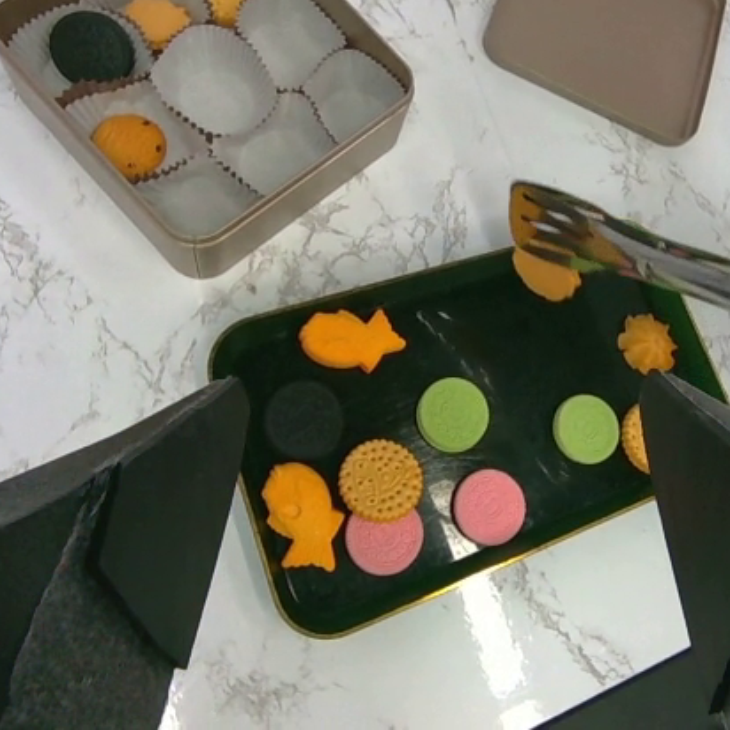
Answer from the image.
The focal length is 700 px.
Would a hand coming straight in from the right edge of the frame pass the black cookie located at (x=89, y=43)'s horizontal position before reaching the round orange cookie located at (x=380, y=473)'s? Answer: No.
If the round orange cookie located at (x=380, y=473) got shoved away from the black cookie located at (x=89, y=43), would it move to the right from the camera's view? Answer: Yes.
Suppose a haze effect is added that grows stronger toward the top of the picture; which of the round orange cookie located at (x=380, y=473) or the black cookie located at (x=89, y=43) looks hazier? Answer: The black cookie.
